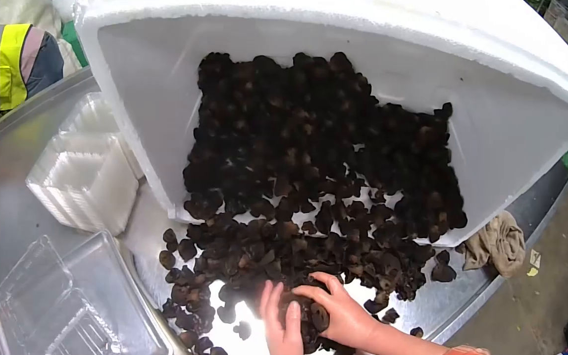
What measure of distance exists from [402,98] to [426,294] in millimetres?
411

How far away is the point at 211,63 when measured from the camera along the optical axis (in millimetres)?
554

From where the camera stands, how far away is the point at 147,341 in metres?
0.36

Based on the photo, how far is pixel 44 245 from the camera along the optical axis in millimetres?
406

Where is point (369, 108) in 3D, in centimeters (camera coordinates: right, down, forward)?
(18.2, -14.9, 62.2)

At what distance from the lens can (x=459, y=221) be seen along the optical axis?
0.50m

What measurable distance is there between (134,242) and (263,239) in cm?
27.1

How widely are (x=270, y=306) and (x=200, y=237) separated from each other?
186mm

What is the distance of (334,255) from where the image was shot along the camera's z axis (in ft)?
1.69

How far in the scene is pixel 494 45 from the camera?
19.7 cm

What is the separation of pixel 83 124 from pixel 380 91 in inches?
25.16

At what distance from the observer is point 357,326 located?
0.39 meters

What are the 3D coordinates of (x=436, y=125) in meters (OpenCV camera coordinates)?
(0.327, -0.115, 0.591)

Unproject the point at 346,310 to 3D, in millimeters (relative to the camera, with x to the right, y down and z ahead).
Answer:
(91, 190, 403)

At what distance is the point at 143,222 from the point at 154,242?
0.05 meters

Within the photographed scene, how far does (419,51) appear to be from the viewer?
1.643ft

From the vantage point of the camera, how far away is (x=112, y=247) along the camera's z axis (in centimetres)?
42.4
